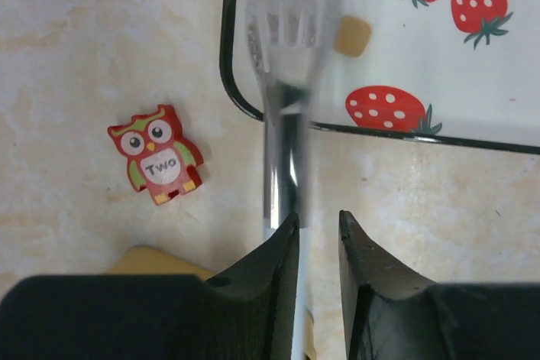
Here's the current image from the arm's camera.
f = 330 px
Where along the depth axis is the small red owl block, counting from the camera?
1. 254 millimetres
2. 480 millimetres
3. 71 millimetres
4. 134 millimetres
1.
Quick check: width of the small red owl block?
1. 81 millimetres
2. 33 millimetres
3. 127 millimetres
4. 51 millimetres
4.
